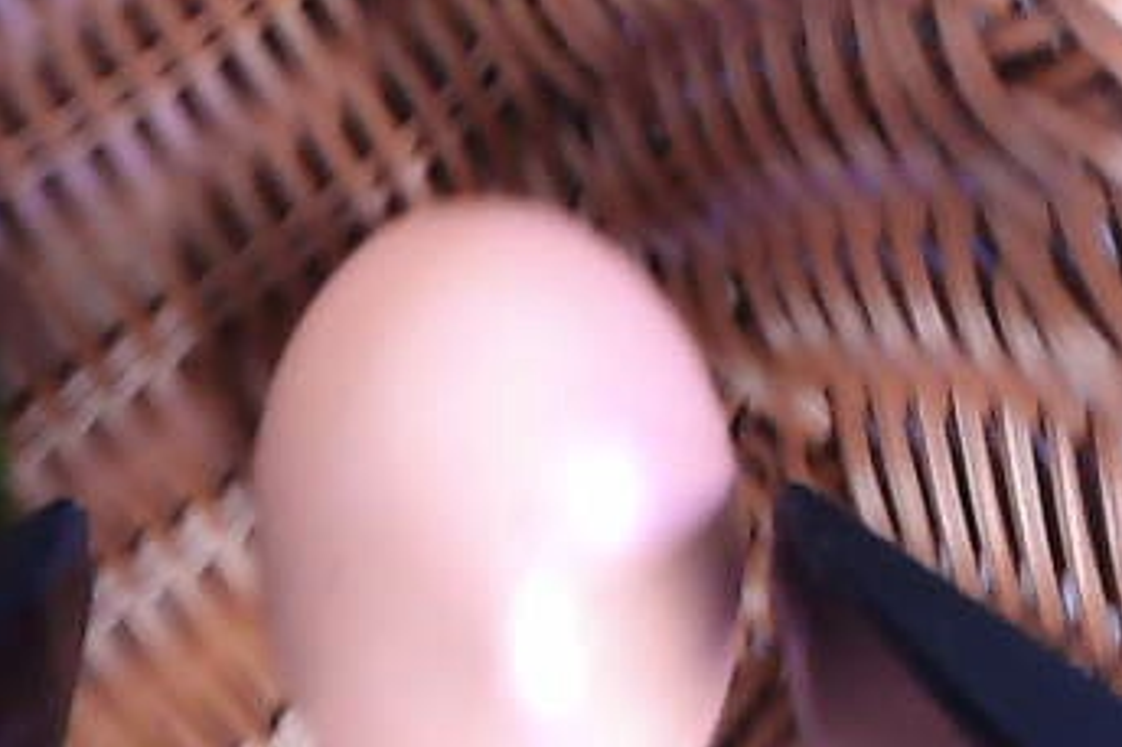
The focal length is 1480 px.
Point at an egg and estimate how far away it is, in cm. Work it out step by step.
Position in the image: (494, 468)
Edges: (262, 572), (739, 521)
Apparent size = sqrt((739 - 262)**2 + (572 - 521)**2) = 480 px
Physical size ~ 4.3 cm
Distance = focal length * physical size / apparent size = 1480 * 4.3 / 480 = 13.3 cm
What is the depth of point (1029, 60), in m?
0.122
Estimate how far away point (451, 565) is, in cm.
12.2
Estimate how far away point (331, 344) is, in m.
0.131
